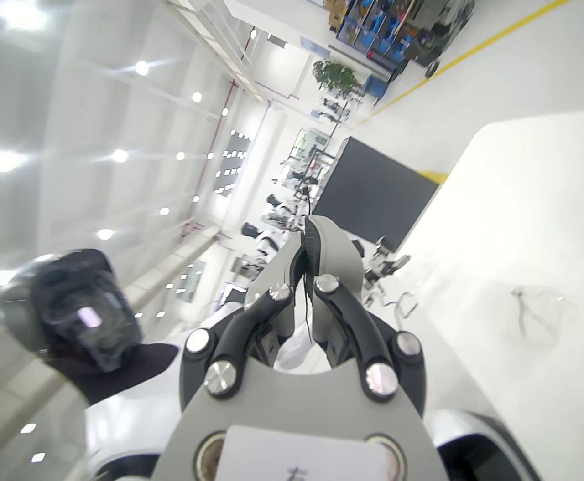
In this photo, does pixel [87, 128] lie less than 1.4 meters from the point the shot was taken from? no
Distance of pixel [530, 214] from the lens? Tell me briefly. It's about 0.46 meters away.
If you measured from the camera, would pixel [291, 135] or pixel [195, 95] be closer? Tell me briefly. That would be pixel [195, 95].
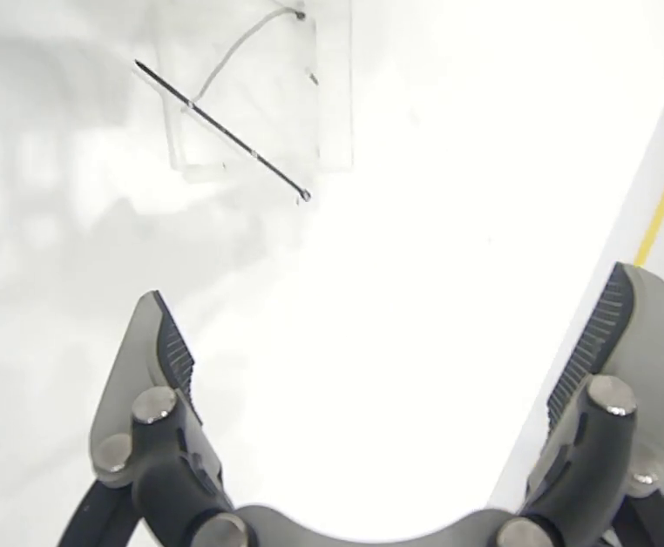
In this photo, does pixel [422, 295] lie less than 0.8 meters from the point the shot was taken from? yes
Distance of pixel [537, 134] from the lens? Tell me briefly. It's about 0.35 meters away.
If you measured from the camera, would pixel [594, 167] or pixel [260, 491] be closer? Tell me briefly. That would be pixel [260, 491].
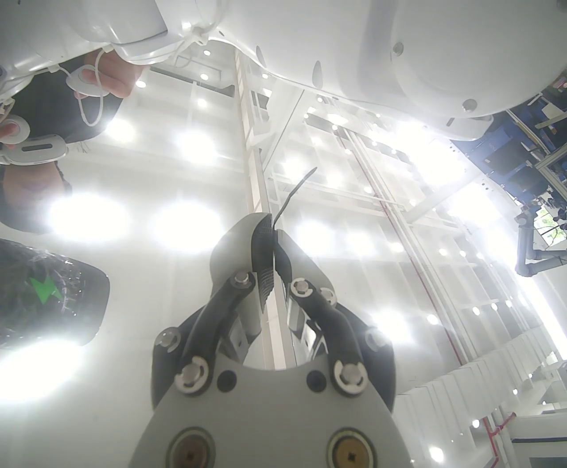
In this photo, does pixel [202, 274] lie less than 1 meter from the point the shot was taken from? no
Distance of pixel [400, 412] from the lens? Tell me briefly. It's about 2.19 meters away.
